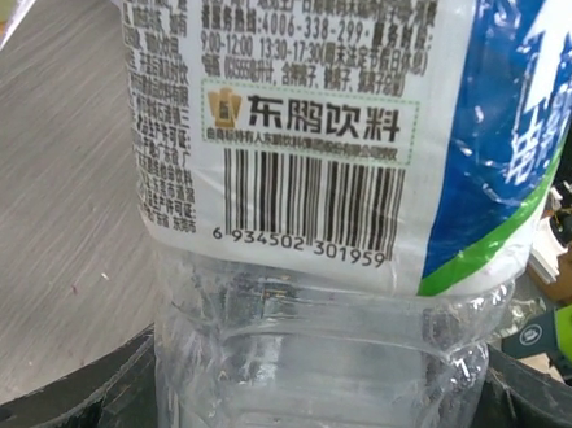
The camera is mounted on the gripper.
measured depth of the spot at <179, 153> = 70 millimetres
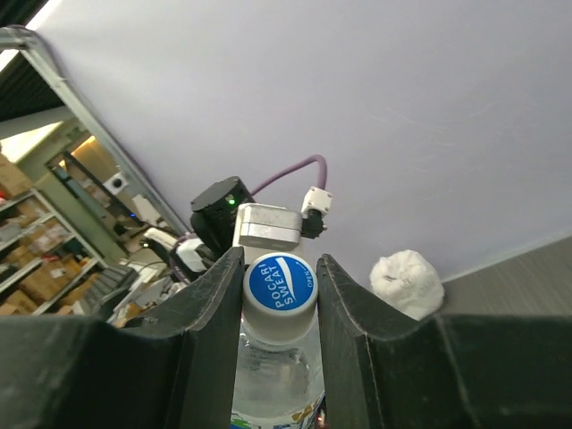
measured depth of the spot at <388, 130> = 715 millimetres
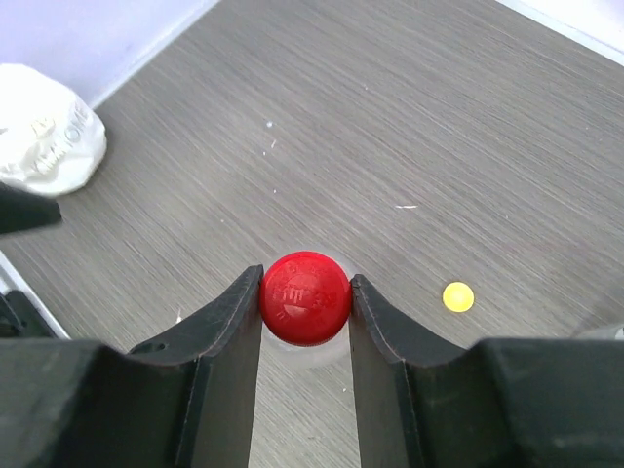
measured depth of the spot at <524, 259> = 415 millimetres
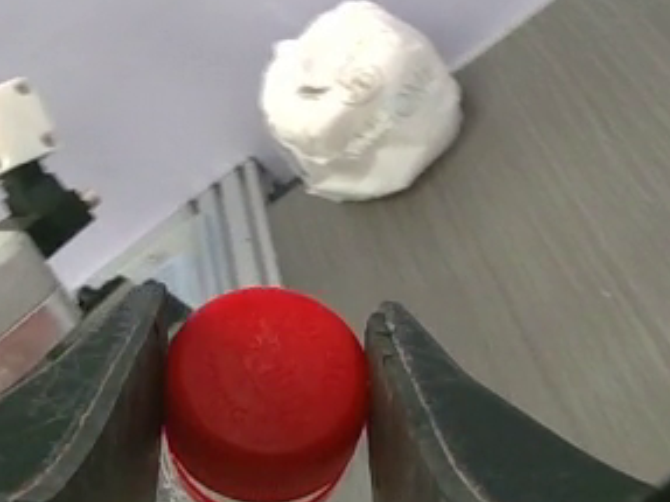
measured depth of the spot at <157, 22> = 753 millimetres
